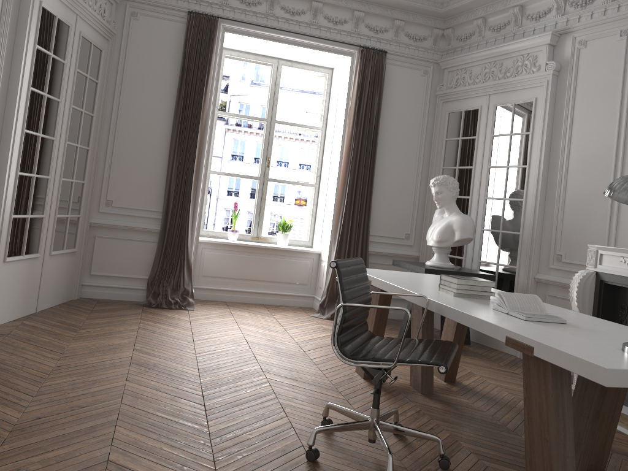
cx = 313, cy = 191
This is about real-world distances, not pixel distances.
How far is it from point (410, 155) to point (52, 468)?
5.14 metres

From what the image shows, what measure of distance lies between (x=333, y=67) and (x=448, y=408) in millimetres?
4627

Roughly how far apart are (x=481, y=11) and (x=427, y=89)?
1.07m

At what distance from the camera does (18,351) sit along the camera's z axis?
3582mm

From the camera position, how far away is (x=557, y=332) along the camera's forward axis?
2.30m

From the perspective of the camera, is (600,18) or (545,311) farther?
(600,18)

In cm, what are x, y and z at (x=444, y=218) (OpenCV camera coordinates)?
(130, 26, 539)

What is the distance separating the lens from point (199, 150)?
5.77 meters

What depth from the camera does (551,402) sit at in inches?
81.0

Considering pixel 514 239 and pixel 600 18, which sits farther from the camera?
pixel 514 239

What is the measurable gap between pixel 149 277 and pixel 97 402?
2829 millimetres

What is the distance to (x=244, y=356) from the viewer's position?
4084 mm

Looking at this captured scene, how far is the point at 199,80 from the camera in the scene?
5.81 metres

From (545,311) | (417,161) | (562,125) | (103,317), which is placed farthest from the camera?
(417,161)

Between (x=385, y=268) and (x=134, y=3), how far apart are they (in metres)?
4.06

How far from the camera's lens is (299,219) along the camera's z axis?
9.73 meters

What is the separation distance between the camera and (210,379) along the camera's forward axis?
345cm

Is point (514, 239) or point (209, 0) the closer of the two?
point (514, 239)

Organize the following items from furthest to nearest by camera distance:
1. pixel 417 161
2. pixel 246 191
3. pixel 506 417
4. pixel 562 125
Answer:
pixel 246 191
pixel 417 161
pixel 562 125
pixel 506 417

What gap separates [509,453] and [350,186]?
370 cm

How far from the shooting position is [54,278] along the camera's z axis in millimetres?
4960

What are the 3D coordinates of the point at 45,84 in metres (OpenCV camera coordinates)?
(-2.19, -0.87, 4.41)

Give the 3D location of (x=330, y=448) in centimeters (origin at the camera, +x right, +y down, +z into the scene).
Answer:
(8, 126, 265)
